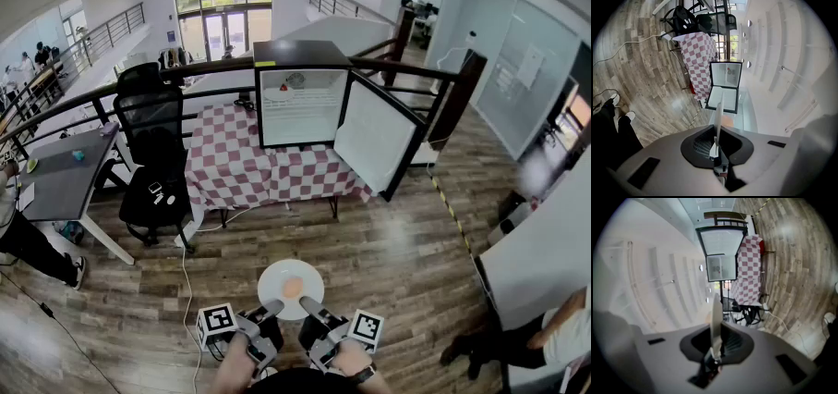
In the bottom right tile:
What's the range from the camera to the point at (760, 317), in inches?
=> 47 in
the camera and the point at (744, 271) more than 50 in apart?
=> no
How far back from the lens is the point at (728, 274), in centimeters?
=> 103 cm
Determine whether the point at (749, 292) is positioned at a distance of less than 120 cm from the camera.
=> yes
